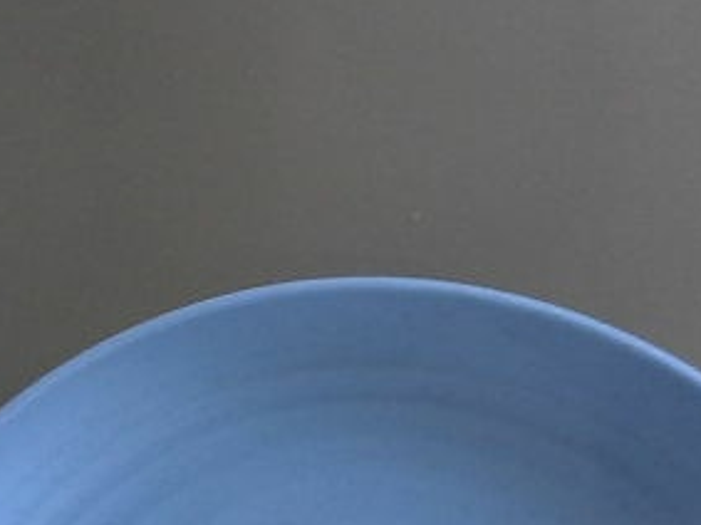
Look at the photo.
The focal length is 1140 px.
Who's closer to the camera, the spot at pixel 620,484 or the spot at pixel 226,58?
The spot at pixel 620,484.
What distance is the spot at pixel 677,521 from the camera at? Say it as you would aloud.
Twenty-three centimetres.
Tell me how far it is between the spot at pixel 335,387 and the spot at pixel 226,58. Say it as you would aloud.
Eight centimetres.
